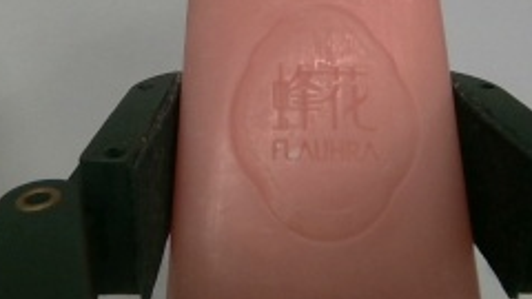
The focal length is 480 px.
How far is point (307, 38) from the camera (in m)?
0.086
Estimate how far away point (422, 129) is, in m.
0.083
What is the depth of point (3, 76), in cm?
18.5
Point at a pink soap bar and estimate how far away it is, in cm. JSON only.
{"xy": [322, 258], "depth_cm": 7.5}
